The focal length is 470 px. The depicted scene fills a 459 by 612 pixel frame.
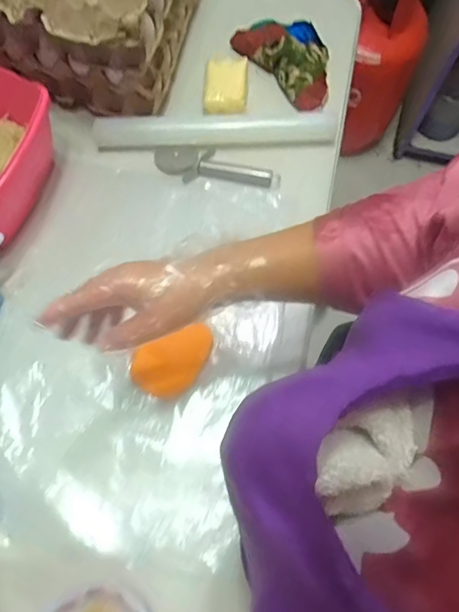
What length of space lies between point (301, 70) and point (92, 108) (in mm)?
313

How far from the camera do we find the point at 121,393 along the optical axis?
1.858ft

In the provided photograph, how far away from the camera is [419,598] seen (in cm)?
16.4

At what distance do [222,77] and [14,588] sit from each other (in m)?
0.692

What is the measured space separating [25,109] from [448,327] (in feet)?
2.000

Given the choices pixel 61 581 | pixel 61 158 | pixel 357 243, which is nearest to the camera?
pixel 357 243

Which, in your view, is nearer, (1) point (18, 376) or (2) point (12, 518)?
(2) point (12, 518)

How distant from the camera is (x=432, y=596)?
16.1cm

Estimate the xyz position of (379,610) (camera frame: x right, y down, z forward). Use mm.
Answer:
(50, 102, 154)

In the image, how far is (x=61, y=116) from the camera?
709 mm

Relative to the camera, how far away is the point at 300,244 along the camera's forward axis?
372 millimetres

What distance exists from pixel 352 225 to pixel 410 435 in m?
0.192

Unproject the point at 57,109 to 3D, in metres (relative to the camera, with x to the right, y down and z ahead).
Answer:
(-0.261, -0.296, 0.713)

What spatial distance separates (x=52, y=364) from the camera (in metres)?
0.570

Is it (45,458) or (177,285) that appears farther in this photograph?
(45,458)

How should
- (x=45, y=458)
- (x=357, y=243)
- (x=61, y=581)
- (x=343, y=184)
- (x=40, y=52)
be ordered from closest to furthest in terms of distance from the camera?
(x=357, y=243) → (x=61, y=581) → (x=45, y=458) → (x=40, y=52) → (x=343, y=184)

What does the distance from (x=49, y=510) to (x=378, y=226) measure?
45.9 centimetres

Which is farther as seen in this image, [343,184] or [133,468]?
[343,184]

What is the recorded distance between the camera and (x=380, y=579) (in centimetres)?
18.0

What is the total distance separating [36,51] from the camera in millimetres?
630

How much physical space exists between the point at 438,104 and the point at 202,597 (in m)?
1.429

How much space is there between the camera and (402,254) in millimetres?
352

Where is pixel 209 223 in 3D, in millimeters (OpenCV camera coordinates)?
(-28, -113, 642)
